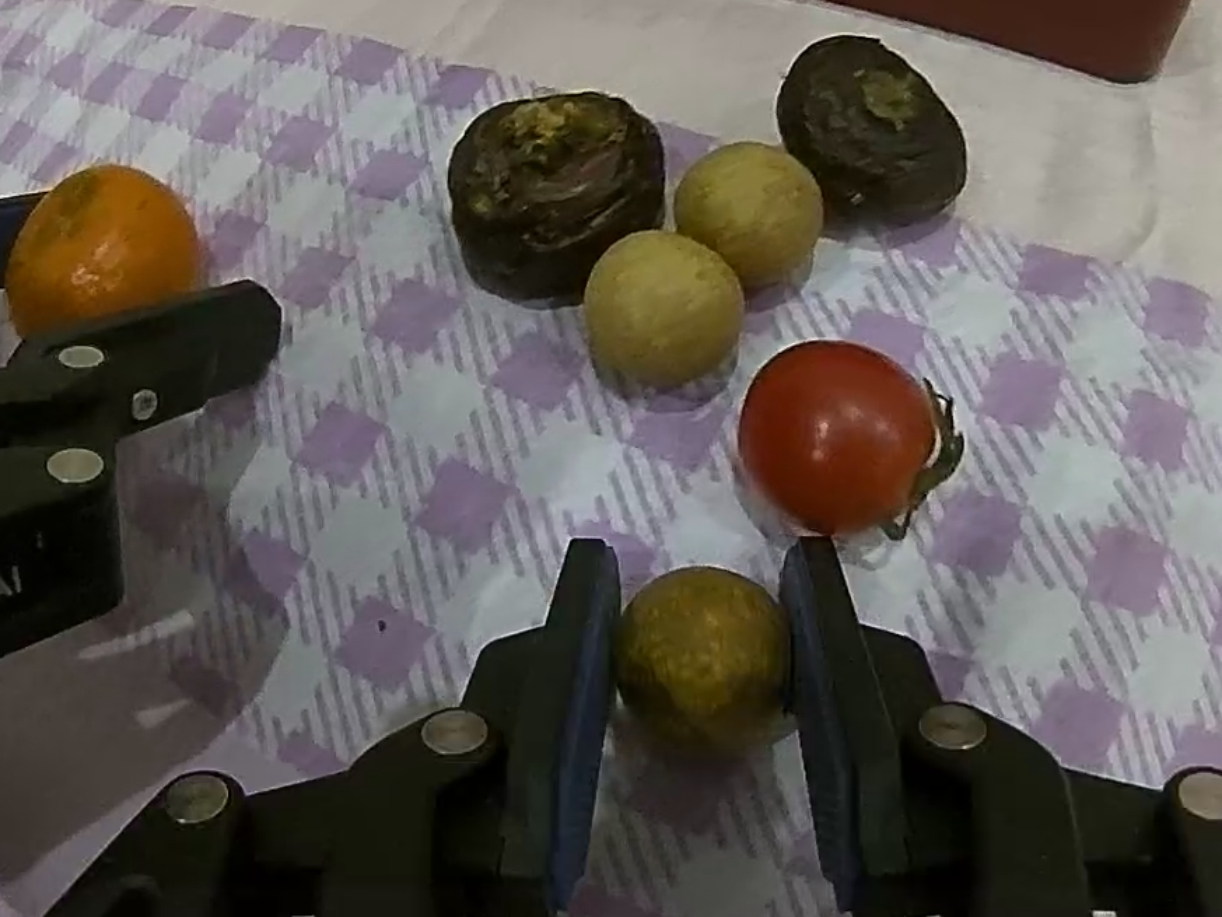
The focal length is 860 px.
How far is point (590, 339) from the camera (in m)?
0.138
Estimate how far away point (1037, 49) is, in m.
0.177
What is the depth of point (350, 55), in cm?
18.3
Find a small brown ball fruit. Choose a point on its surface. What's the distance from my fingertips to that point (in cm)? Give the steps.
Where the fingertips would meet: pixel (704, 585), depth ~ 12.9 cm
Small brown ball fruit: pixel (745, 202), depth ~ 13.6 cm
Ahead = object depth - fingertip depth = 13.6 - 12.9 = 0.7 cm
Right of the fingertips ~ 0.7 cm
Down from the fingertips ~ -6.0 cm
Straight-line distance = sqrt(ahead**2 + right**2 + down**2) = sqrt(0.7**2 + 0.7**2 + (-6.0)**2) = 6.1 cm
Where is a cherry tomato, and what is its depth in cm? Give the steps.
Pixel: (846, 443)
Edges: (755, 379), (924, 496)
Span in the image = sqrt((924 - 755)**2 + (496 - 379)**2) = 206 px
Physical span ~ 2.9 cm
Distance = focal length * physical span / span in the image = 860 * 2.9 / 206 = 12.1 cm
